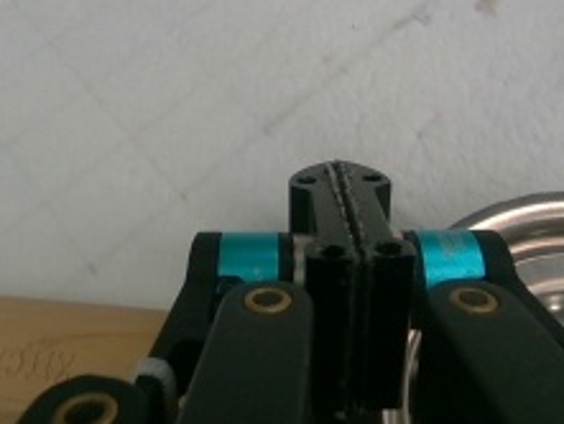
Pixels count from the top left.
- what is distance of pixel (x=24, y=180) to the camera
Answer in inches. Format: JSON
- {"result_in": 4.8}
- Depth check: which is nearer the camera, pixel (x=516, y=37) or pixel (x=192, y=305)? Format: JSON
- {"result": "pixel (x=192, y=305)"}
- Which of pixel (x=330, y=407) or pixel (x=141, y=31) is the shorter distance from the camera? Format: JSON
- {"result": "pixel (x=330, y=407)"}
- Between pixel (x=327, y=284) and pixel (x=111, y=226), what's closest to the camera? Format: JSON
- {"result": "pixel (x=327, y=284)"}
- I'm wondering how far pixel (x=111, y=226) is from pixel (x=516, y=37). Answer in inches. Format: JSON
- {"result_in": 3.9}
